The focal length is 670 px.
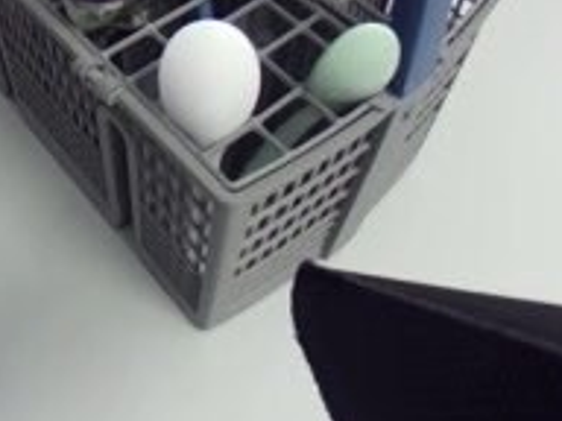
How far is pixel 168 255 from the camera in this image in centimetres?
25.4

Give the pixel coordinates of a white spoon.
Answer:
(209,77)

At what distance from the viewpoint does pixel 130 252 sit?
292mm

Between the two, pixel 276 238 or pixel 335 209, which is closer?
pixel 276 238

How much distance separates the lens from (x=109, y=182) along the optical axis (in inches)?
10.05

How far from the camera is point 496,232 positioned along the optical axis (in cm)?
32.5

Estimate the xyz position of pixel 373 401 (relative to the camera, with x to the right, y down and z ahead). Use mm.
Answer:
(13, 25, 86)

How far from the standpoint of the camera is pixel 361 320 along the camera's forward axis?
0.289 ft

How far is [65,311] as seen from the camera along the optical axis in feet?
0.90

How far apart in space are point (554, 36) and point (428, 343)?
15.36 inches

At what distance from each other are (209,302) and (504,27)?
0.27 metres

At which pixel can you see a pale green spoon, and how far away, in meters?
(358,65), 0.179 meters

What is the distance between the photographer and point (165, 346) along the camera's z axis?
0.897ft

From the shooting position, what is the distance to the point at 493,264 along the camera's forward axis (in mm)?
315

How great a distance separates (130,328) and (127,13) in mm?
138

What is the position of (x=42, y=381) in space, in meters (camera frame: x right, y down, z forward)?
(-0.094, 0.073, 0.256)

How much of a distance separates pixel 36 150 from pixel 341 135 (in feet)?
0.60

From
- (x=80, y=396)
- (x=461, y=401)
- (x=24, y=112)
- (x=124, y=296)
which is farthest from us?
(x=24, y=112)

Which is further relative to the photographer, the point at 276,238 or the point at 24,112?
the point at 24,112
